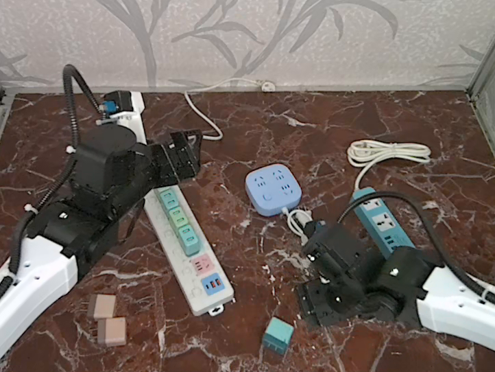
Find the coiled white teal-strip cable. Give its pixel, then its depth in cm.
(363, 153), 109.9 cm
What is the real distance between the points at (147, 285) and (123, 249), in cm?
8.9
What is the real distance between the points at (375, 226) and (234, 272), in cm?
28.7
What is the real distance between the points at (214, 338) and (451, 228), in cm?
52.0
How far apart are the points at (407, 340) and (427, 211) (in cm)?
27.8
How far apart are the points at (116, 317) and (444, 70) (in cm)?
96.0
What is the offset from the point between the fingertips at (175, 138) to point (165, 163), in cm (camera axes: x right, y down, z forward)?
-0.6, 3.4, -10.1
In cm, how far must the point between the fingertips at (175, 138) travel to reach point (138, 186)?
15.1
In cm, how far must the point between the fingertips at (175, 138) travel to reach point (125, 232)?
17.1
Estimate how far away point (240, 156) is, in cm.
112.9
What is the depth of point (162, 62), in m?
1.234
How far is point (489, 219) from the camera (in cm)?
102.2
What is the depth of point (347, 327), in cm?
88.2
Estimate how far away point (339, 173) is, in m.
1.095
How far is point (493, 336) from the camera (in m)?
0.512
